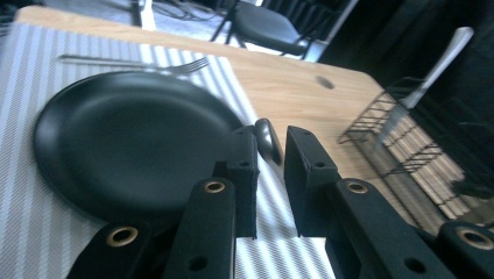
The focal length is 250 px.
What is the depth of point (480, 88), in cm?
115.2
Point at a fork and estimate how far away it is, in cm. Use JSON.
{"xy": [191, 66], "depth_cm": 40.2}
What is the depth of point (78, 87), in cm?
25.6
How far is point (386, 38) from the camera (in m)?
1.48
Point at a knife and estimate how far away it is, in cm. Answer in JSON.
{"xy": [464, 33], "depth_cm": 37.2}
